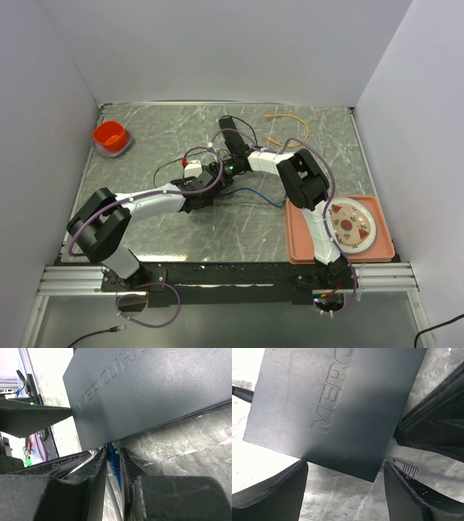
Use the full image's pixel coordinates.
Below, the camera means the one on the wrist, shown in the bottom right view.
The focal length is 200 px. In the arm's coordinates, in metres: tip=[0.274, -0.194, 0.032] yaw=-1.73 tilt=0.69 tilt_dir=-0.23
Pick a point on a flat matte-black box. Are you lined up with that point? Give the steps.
Flat matte-black box: at (338, 383)
Where the gripper would land if it went straight down: (345, 466)
Offset right in the image ≈ -0.005 m
Offset up in the image ≈ 0.058 m
Image right, in the arm's axes = (cos(yaw), sin(yaw)) = (cos(-1.73), sin(-1.73)) = (-0.159, -0.987)
Image up, in the arm's axes = (-sin(yaw), cos(yaw)) = (0.987, -0.159)
Move = offset right × image right + offset up × image up = -0.005 × (-0.159, -0.987) + 0.058 × (0.987, -0.159) = (0.058, -0.004) m
New position = tip + move = (0.274, -0.194) + (0.058, -0.004) = (0.332, -0.198) m
Distance to move = √(0.058² + (-0.004)²) = 0.058 m
Lined up (within 0.02 m)? 0.058 ≥ 0.02, so no
